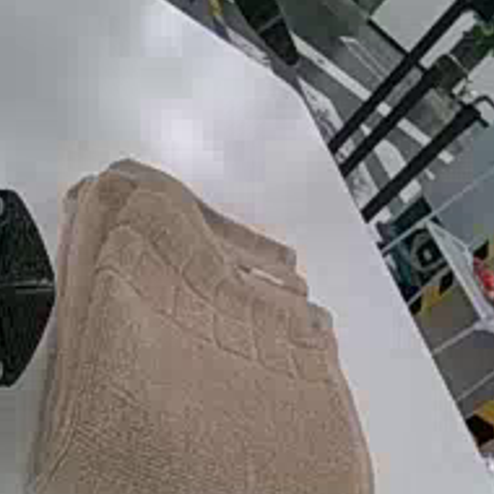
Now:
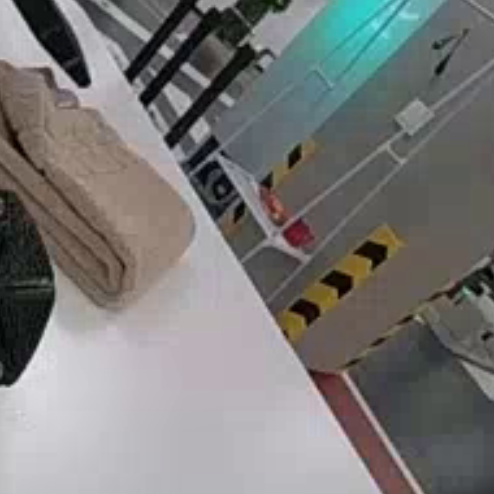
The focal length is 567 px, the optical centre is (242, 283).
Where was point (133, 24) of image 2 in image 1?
[351, 82]
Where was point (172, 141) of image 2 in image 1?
[380, 203]
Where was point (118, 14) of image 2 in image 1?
[334, 71]
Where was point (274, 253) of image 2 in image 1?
[486, 337]
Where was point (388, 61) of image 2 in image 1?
out of view
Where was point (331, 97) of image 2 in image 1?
out of view
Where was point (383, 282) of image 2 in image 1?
out of view
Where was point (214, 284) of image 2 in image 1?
[445, 487]
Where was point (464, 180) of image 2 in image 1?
out of view
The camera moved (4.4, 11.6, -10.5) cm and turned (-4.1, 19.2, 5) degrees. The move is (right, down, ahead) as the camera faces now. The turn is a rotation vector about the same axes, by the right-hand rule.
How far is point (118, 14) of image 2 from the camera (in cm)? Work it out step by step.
Match in image 1: (334, 71)
Lens distortion: small
With the camera's turn undone = (334, 71) rotated by (4.1, -19.2, -5) degrees = (121, 22)
Parallax in y = 22 − 14 = 8 px, too small to triangulate
Depth ≈ 567.8 cm
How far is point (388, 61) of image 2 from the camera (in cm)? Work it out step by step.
Match in image 1: out of view, so can't triangulate
Depth ≈ 246.2 cm
